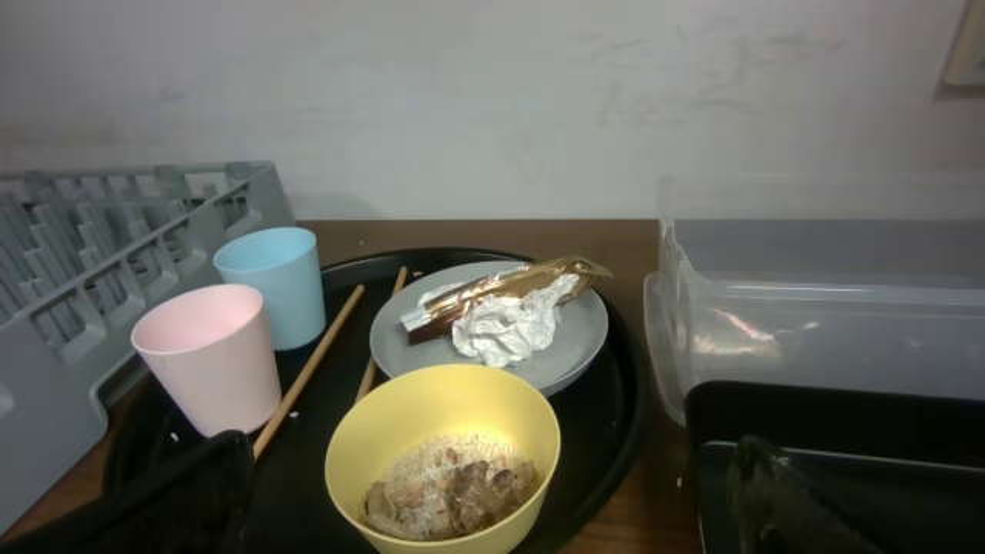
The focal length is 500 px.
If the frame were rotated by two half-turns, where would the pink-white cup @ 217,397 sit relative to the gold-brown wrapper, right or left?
left
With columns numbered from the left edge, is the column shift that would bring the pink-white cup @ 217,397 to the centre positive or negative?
positive
